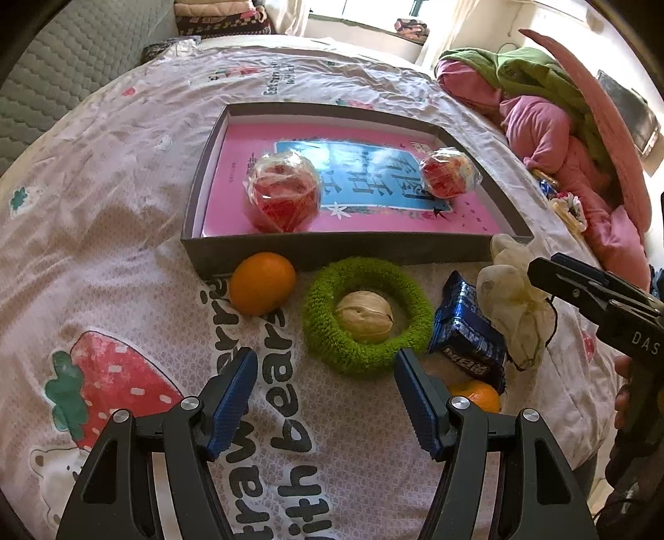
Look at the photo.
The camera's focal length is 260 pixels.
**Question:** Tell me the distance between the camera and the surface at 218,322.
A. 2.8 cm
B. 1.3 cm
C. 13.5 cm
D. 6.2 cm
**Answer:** C.

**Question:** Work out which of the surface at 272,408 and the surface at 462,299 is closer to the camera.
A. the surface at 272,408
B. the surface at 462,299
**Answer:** A.

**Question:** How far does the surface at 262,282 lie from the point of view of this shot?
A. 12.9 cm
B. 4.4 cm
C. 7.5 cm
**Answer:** A.

